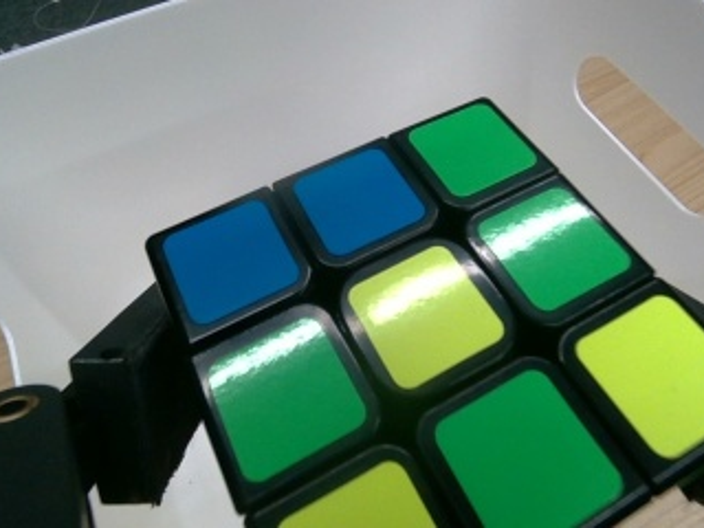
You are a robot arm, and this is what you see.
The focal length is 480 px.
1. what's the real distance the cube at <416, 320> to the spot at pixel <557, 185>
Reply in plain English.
Between the cube at <416, 320> and the spot at pixel <557, 185>, the distance is 1.1 inches.
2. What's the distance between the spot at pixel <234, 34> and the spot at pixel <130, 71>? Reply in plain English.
Measured point to point, the spot at pixel <234, 34> and the spot at pixel <130, 71> are 1.5 inches apart.
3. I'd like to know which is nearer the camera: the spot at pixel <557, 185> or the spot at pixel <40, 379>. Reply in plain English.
When the spot at pixel <557, 185> and the spot at pixel <40, 379> are compared by distance to the camera, the closer is the spot at pixel <557, 185>.
